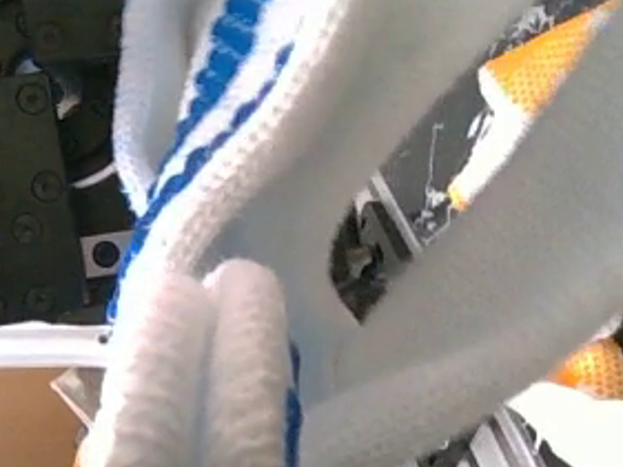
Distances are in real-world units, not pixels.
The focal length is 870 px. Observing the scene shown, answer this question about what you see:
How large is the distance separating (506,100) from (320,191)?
0.327 m

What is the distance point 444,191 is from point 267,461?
18.55 inches

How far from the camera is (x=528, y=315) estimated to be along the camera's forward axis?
10.2cm

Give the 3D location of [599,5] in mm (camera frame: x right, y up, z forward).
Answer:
(127, 100, 412)

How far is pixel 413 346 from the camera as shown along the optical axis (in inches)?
4.04

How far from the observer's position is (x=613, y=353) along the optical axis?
35.8cm

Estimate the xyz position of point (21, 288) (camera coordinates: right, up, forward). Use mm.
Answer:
(-59, -11, 171)

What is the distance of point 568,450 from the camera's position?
34.1 cm

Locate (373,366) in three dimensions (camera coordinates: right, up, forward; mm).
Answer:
(7, -16, 102)

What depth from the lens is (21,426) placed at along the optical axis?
1.156m

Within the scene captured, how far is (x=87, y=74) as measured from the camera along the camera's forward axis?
179mm

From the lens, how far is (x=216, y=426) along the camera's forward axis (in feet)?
0.236

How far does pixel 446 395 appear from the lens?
0.102 m

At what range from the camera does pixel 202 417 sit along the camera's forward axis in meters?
0.072
